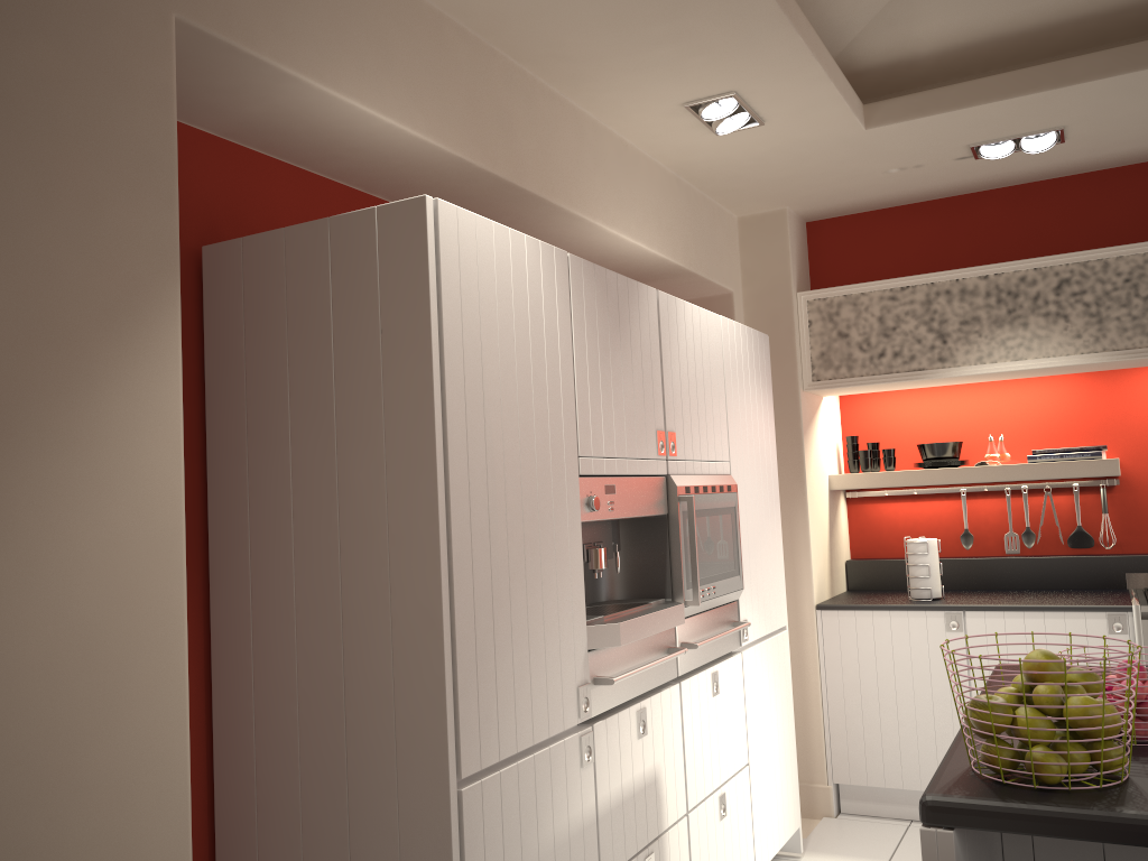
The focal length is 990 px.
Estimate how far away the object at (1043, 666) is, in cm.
187.5
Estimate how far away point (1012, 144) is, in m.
4.186
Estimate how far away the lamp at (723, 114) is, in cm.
375.0
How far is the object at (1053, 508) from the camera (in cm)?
511.3
